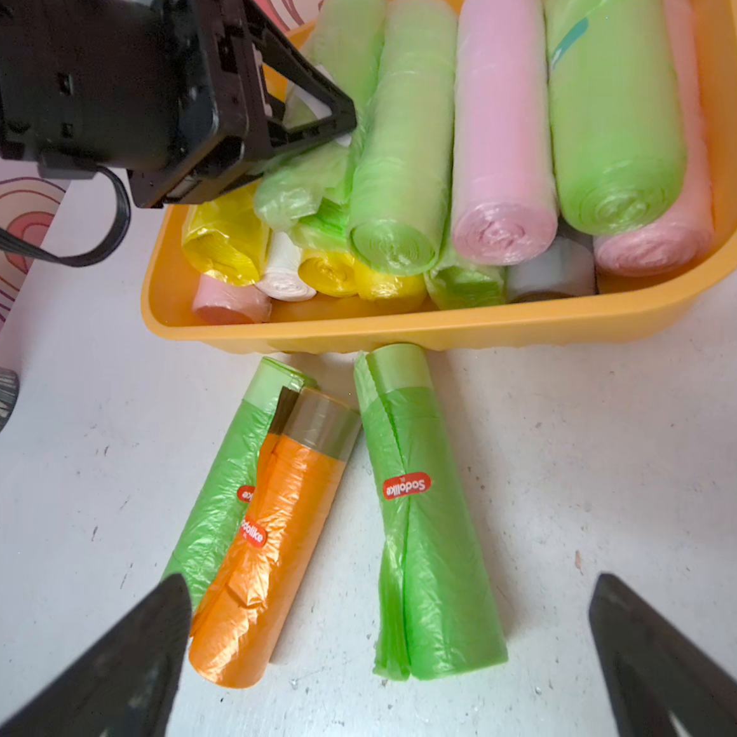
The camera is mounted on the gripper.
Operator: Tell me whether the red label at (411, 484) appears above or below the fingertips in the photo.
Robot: above
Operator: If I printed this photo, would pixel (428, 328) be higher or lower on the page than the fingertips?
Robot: higher
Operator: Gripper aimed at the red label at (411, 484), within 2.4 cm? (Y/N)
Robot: N
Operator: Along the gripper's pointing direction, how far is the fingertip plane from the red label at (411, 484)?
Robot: 9.7 cm
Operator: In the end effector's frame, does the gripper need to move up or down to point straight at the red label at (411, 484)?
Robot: down
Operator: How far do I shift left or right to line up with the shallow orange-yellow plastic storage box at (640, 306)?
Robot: right 9.3 cm
